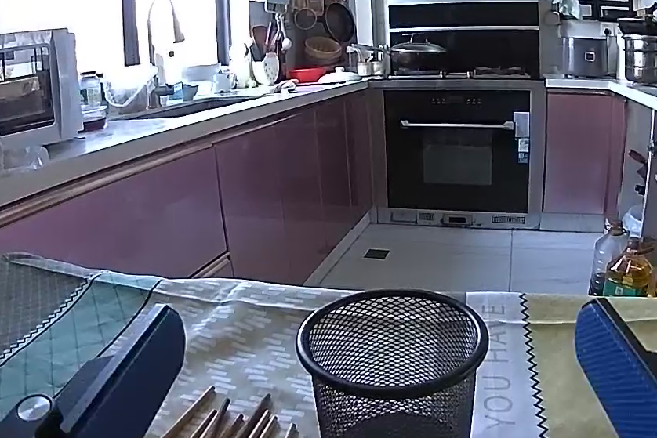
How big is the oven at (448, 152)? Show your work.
True size ≈ 81.9 cm
Edge pixels: (383, 151), (543, 155)
Size in the image = √((543 − 383)² + (155 − 151)²) = 160 px
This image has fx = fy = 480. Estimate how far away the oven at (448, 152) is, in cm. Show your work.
Distance = focal length × true size ÷ size in the image = 480 × 81.9 ÷ 160 = 245.7 cm
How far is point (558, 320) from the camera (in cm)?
36.4
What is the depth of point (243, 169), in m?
1.368
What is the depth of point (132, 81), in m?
1.477
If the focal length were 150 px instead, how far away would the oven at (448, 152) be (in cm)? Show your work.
Distance = focal length × true size ÷ size in the image = 150 × 81.9 ÷ 160 = 76.8 cm
